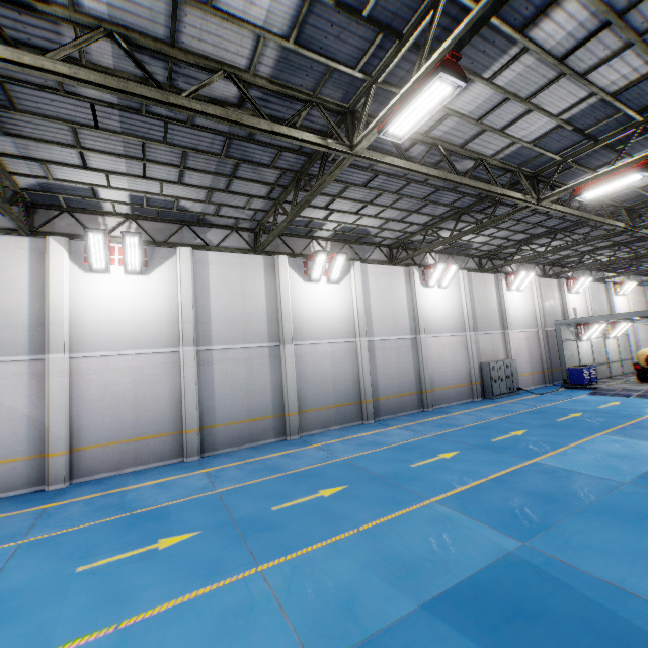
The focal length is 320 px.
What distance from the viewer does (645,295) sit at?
1320 inches

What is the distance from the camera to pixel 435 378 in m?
18.3

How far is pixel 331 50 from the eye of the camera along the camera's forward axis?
20.2ft

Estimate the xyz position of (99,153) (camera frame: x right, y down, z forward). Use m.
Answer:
(-5.84, -4.44, 8.44)

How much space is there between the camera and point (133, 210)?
38.5ft

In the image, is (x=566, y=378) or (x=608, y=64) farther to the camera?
(x=566, y=378)

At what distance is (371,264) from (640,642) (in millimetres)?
15061

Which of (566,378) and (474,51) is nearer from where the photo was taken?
(474,51)

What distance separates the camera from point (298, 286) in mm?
14906

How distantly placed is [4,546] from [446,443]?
11941mm

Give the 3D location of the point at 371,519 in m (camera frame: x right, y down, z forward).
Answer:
(0.97, 4.05, 6.69)

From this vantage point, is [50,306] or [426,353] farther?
[426,353]

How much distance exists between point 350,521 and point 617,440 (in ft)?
31.4

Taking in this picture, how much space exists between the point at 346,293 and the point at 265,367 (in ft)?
18.0

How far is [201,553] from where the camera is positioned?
5.97 metres

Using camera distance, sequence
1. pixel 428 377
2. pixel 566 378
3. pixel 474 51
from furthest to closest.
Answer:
pixel 566 378 > pixel 428 377 > pixel 474 51

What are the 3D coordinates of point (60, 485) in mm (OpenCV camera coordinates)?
(-8115, 4969, 9969)

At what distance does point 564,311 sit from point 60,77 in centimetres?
3120

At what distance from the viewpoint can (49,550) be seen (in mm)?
6484

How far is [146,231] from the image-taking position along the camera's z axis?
478 inches

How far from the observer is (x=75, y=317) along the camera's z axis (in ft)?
35.6

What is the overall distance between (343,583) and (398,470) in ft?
15.7

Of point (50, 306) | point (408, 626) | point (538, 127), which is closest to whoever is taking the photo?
point (408, 626)
